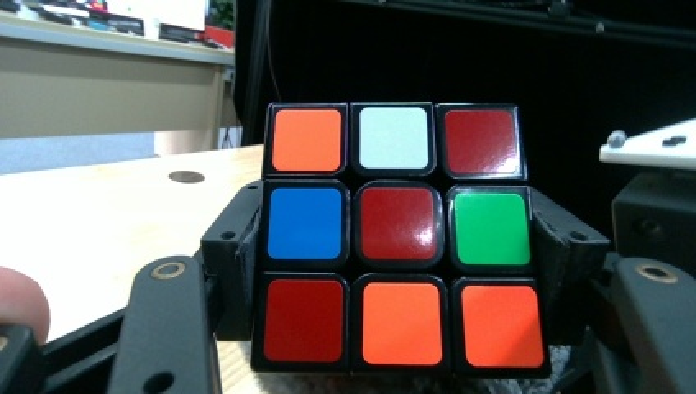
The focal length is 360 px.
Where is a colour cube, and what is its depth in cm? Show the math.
Position in the image: (398, 291)
Opposite edges: (399, 371), (407, 103)
Apparent span = sqrt((407 - 399)**2 + (371 - 103)**2) = 268 px
True span ~ 6.1 cm
Distance = focal length * true span / apparent span = 360 * 6.1 / 268 = 8.2 cm
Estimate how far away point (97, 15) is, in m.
1.59
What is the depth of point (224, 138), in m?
2.04
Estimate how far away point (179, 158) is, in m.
0.57
